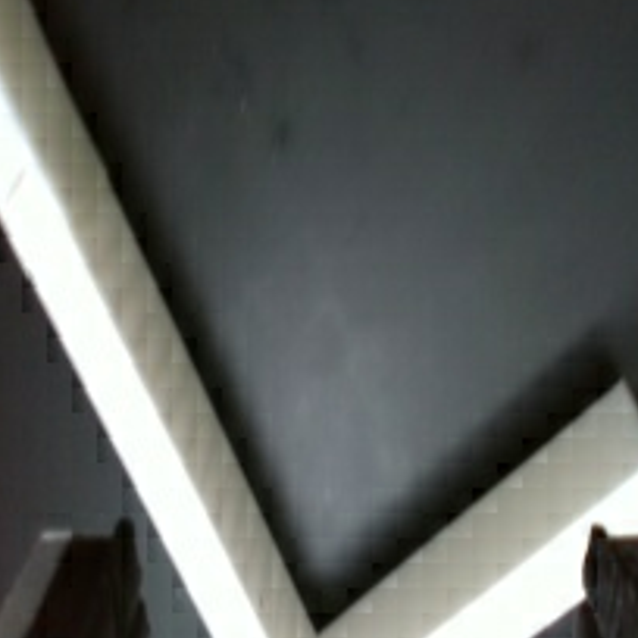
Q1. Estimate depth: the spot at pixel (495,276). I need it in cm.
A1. 19.6 cm

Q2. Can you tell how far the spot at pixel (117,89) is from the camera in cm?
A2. 19.1 cm

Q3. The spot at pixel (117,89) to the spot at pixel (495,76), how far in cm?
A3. 14.2 cm

